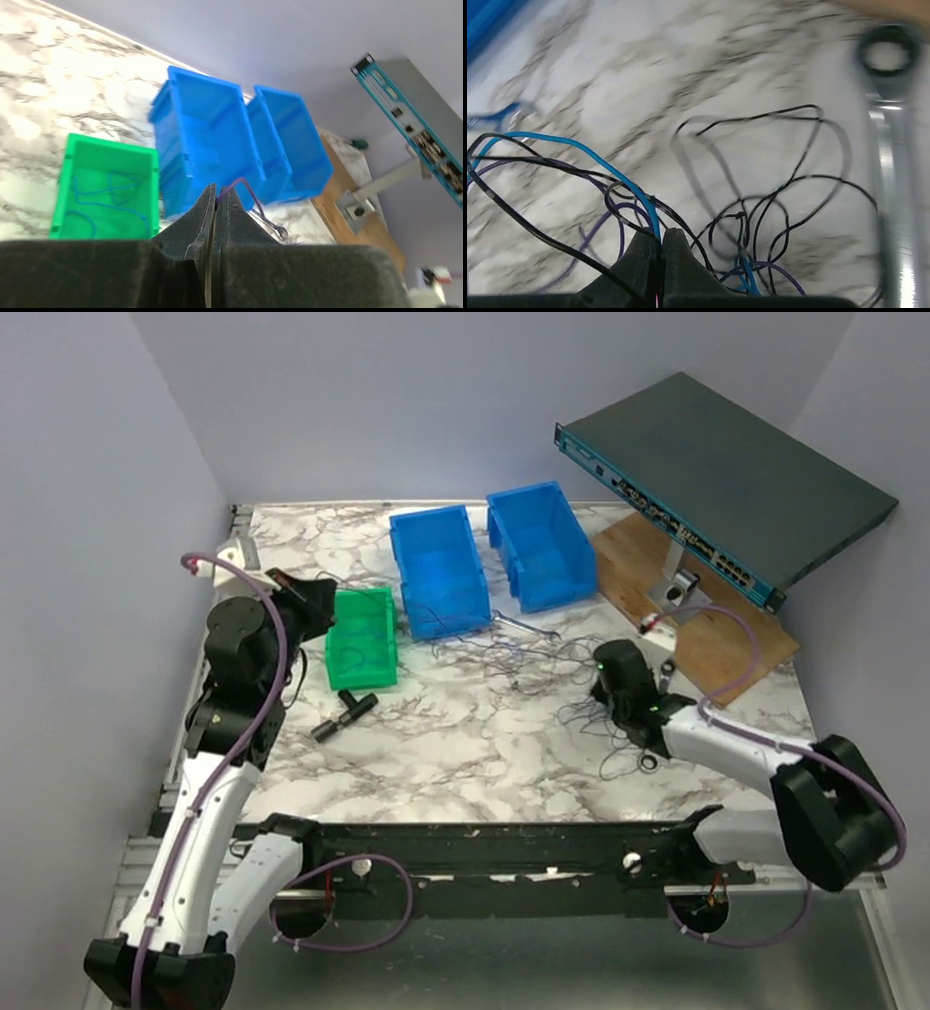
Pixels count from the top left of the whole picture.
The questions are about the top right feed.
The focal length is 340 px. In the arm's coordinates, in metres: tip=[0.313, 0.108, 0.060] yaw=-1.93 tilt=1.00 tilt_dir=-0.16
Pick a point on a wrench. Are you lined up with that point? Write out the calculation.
Wrench: pixel (900, 200)
Spot straight below the gripper: (689, 234)
Gap right in the image ~ 0.106 m
Gap up in the image ~ 0.016 m
Image right, in the arm's axes = (cos(yaw), sin(yaw)) = (cos(-1.93), sin(-1.93)) = (-0.352, -0.936)
Image up, in the arm's axes = (-sin(yaw), cos(yaw)) = (0.936, -0.352)
Move = gap right * image right + gap up * image up = 0.106 * (-0.352, -0.936) + 0.016 * (0.936, -0.352) = (-0.022, -0.105) m
New position = tip + move = (0.313, 0.108) + (-0.022, -0.105) = (0.291, 0.003) m
Distance to move = sqrt((-0.022)**2 + (-0.105)**2) = 0.107 m
Lined up (within 0.02 m)? 0.107 >= 0.02, so no
